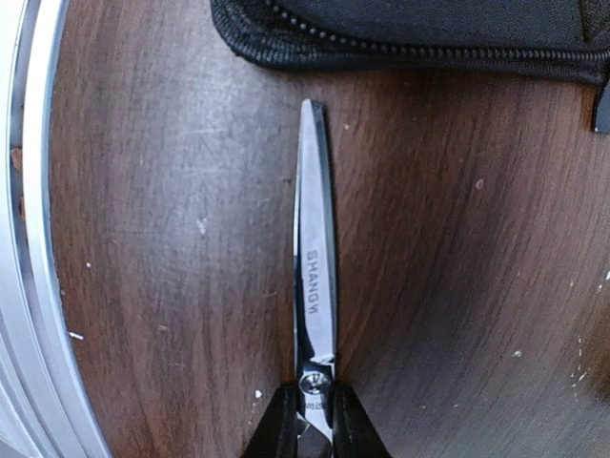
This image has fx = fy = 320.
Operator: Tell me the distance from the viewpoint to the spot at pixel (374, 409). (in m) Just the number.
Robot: 0.093
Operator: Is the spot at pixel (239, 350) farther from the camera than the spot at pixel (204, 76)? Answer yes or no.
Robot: Yes
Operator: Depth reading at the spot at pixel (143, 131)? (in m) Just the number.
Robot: 0.070
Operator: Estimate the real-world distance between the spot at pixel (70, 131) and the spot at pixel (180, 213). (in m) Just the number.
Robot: 0.042
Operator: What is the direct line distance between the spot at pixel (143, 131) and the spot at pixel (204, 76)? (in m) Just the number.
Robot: 0.020
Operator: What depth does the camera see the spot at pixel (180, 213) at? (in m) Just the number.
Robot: 0.076
